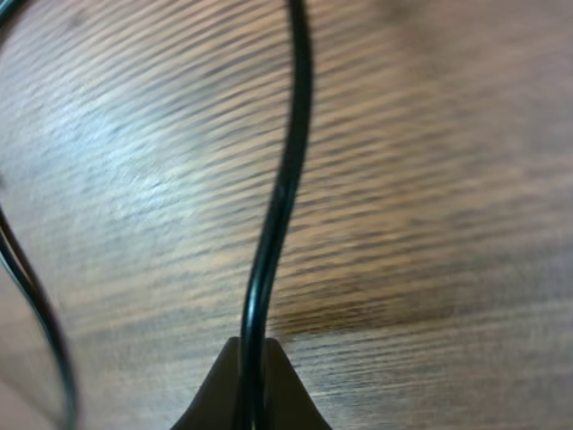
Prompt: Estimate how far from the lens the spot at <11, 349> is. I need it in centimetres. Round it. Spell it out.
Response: Thirteen centimetres.

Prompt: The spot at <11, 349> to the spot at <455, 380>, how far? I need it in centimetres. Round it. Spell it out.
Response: Fourteen centimetres.

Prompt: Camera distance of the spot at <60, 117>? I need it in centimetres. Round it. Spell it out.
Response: Ten centimetres.

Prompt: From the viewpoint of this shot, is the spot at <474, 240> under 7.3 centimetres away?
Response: No.

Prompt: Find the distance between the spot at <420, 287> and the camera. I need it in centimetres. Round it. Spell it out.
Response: Ten centimetres.

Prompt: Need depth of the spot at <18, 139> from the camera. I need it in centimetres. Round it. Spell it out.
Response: Eleven centimetres.

